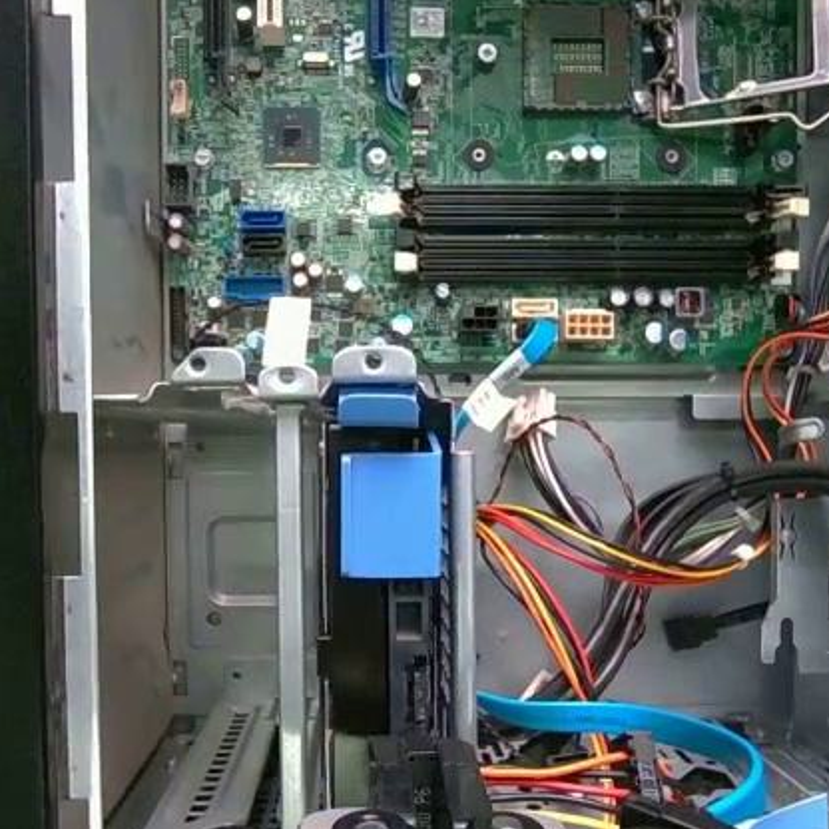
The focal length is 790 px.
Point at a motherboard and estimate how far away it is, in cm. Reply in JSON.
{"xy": [441, 160], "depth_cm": 30.2}
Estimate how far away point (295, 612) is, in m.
0.168
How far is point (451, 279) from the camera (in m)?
0.299
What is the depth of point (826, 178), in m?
0.315
